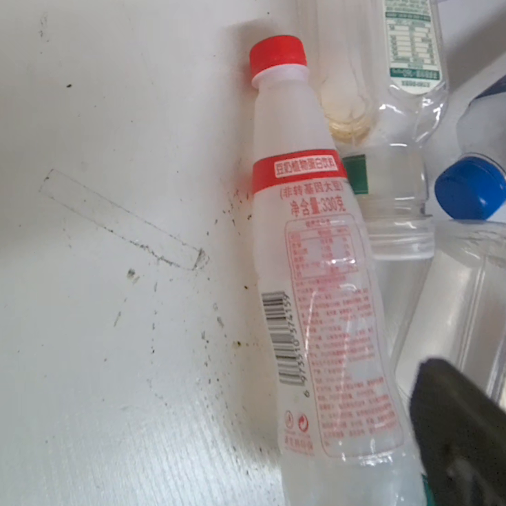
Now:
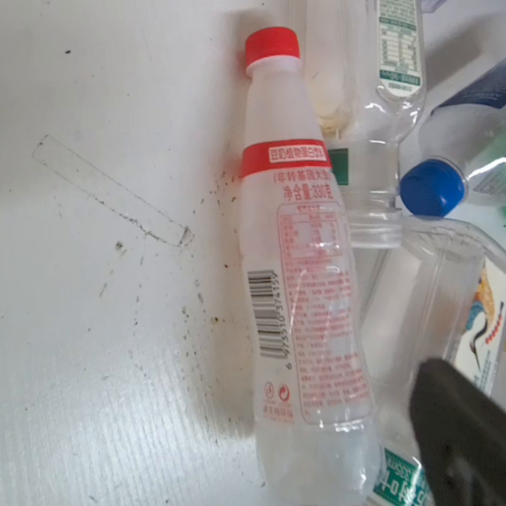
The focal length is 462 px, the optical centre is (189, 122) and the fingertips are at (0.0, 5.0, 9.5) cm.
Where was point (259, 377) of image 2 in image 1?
[280, 405]
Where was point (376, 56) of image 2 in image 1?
[386, 53]
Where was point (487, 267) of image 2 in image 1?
out of view
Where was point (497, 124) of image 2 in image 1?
out of view
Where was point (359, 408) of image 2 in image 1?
[386, 439]
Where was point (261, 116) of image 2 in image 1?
[267, 129]
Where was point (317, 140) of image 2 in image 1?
[327, 150]
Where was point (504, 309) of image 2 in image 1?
out of view
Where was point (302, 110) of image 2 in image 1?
[310, 119]
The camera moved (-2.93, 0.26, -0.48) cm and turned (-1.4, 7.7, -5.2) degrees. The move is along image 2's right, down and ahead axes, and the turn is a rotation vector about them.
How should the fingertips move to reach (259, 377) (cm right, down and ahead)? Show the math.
In image 1: (280, 405)
Lens distortion: small
Without the rotation = (280, 405) rotated by (1.4, -7.7, 5.2) degrees = (191, 390)
Parallax in x = 191 - 259 = -68 px
Pixels from centre = 191 - 189 = 2 px
Depth = (focal length · move right - pixels from centre · move ahead) / parallax = (462 · (-2.93) - 2 · (-0.48)) / (-68) = (-1353.66 - (-0.96)) / (-68) = -1352.7 / (-68) = 19.9 cm
Right of the camera ≈ 3.0 cm
Down from the camera ≈ 10.3 cm
From the fingertips = (right, down, depth) - fingertips = (3.0, 10.3, 19.9) - (0.0, 5.0, 9.5) = (3.0, 5.3, 10.4) cm
Would the fingertips close on that exact spot? no
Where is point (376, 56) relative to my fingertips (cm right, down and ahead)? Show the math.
In image 1: (386, 53)
Lens distortion: small
Without the rotation = (386, 53) rotated by (1.4, -7.7, 5.2) degrees = (322, 60)
Parallax in x = 322 - 376 = -54 px
Pixels from centre = 322 - 189 = 133 px
Depth = (focal length · move right - pixels from centre · move ahead) / parallax = (462 · (-2.93) - 133 · (-0.48)) / (-54) = (-1353.66 - (-63.84)) / (-54) = -1289.82 / (-54) = 23.9 cm
Right of the camera ≈ 9.7 cm
Down from the camera ≈ -3.2 cm
From the fingertips = (right, down, depth) - fingertips = (9.7, -3.2, 23.9) - (0.0, 5.0, 9.5) = (9.7, -8.2, 14.4) cm
Would the fingertips close on that exact spot? no
